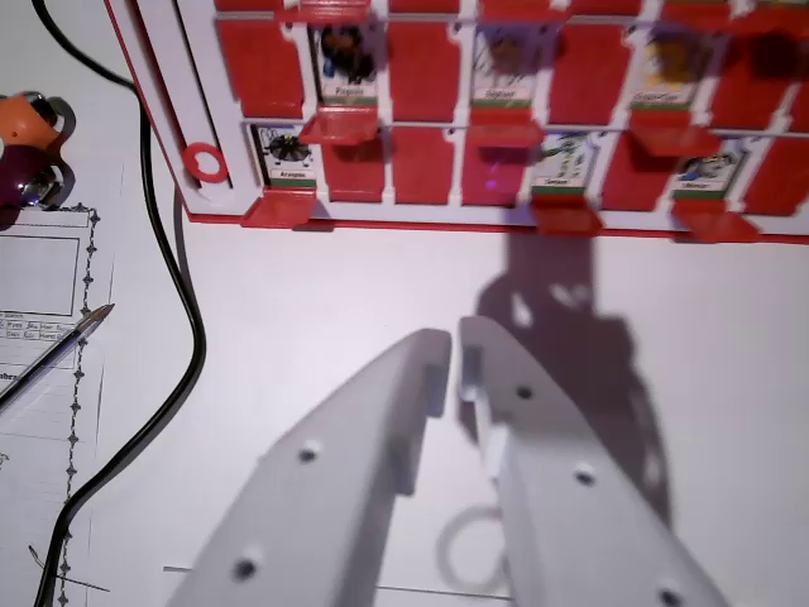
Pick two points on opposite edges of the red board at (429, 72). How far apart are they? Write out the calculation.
Real size ~ 2.7 cm
Opposite edges: (389, 72), (459, 72)
Size in the image = 459 - 389 = 70 px
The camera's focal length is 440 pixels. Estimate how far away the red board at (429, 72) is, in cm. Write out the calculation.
Depth = focal length * real size / size in the image = 440 * 2.7 / 70 = 17.0 cm
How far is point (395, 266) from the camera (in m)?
0.226
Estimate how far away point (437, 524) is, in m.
0.211
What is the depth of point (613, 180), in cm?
19.9
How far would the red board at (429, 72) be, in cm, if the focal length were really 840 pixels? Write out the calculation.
Depth = focal length * real size / size in the image = 840 * 2.7 / 70 = 32.4 cm
